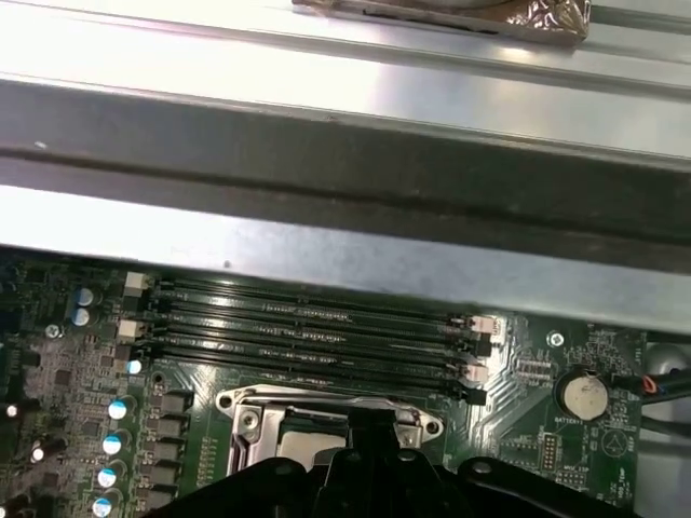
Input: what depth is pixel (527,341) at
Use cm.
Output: Approx. 19.7 cm.
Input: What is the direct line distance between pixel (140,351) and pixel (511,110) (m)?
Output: Approx. 0.222 m.
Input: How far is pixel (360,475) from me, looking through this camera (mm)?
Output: Approx. 101 mm.
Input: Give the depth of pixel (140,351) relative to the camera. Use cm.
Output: Approx. 18.3 cm.
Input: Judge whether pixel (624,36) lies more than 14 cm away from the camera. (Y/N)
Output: Y.
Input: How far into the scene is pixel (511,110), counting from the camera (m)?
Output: Approx. 0.234 m.
